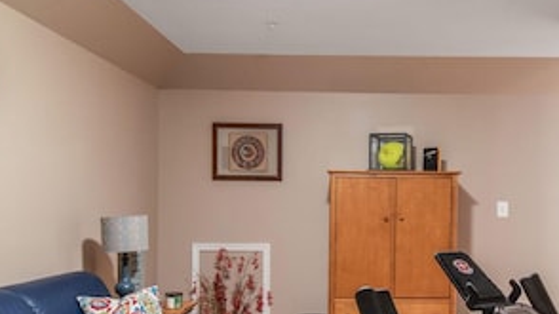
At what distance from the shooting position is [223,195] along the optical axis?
4.71m

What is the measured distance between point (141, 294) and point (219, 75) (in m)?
2.23

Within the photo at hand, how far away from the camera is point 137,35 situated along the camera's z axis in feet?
12.8

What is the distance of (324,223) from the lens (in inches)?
177

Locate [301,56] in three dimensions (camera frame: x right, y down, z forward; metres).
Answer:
(0.21, -0.77, 4.23)

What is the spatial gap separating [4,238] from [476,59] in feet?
11.1

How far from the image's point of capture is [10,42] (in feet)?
10.00

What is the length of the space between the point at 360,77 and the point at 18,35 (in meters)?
2.37

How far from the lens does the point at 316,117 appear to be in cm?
460

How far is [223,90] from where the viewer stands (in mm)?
4792

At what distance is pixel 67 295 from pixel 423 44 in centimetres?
276

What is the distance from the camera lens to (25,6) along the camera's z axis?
310 cm

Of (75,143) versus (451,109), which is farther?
(451,109)

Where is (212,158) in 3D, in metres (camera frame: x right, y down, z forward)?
(-0.55, 0.04, 4.75)

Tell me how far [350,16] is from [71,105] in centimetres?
182

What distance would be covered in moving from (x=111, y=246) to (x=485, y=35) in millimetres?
2792

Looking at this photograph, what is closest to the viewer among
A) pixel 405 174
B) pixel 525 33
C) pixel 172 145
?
pixel 525 33

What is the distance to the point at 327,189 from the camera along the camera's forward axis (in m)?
4.53

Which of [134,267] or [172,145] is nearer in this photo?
[134,267]

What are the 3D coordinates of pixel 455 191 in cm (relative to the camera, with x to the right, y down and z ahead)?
(139, 26, 385)

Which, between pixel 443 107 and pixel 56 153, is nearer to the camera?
pixel 56 153

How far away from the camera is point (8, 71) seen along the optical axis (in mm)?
3029

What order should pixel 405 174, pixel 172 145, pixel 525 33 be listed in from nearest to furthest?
pixel 525 33, pixel 405 174, pixel 172 145
